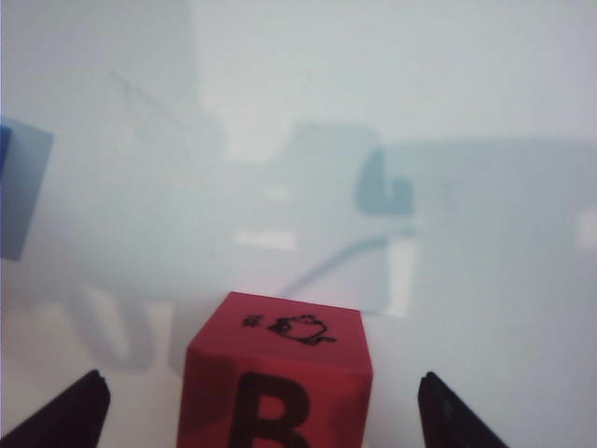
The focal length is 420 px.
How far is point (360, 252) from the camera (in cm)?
15.4
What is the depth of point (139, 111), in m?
0.152
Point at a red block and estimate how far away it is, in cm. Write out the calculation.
Location: (275, 374)
Endpoints: (184, 367), (372, 386)
Size in pixels = √((372 − 184)² + (386 − 367)²) = 189 px
Physical size ≈ 4.7 cm
Distance from the camera = focal length × physical size ÷ size in pixels = 420 × 4.7 ÷ 189 = 10.4 cm
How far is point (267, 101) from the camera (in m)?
0.148
